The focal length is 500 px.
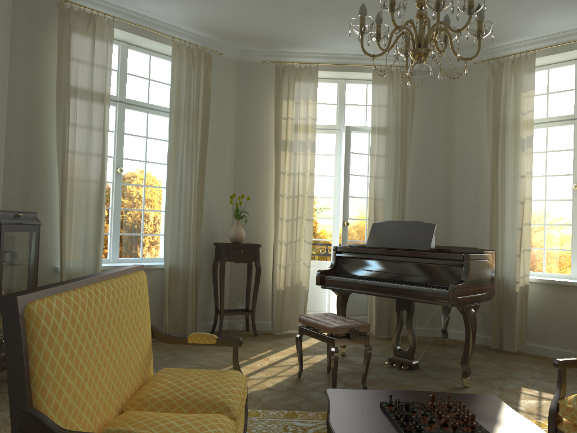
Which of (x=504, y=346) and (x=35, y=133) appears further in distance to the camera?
(x=504, y=346)

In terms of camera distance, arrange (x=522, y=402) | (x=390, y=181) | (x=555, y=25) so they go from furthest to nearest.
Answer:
(x=390, y=181) > (x=555, y=25) > (x=522, y=402)

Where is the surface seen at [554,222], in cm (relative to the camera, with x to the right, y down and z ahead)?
(312, 7, 588)

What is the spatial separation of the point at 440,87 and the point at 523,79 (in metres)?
1.10

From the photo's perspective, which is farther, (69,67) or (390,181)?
(390,181)

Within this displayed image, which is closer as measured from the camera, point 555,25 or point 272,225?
point 555,25

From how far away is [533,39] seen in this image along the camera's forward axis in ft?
18.8

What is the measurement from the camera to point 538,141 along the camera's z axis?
6.04 metres

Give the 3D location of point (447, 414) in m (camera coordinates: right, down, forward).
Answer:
(0.69, 0.86, 2.18)

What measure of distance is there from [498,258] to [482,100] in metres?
1.98

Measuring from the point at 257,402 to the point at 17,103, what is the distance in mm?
3496

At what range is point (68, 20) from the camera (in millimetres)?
4837

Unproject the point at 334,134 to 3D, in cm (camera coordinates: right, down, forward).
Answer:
(64, -112, 684)

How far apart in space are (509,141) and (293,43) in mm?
2828

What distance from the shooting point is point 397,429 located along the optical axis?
2082mm

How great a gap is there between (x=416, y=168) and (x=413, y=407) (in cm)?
465

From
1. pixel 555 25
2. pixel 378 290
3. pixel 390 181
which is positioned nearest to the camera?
pixel 378 290

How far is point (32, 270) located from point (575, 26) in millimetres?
5879

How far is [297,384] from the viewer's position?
4.24 m

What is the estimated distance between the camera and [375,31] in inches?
103

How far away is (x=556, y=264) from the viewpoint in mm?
5835

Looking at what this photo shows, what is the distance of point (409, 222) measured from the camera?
191 inches

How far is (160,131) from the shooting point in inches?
240
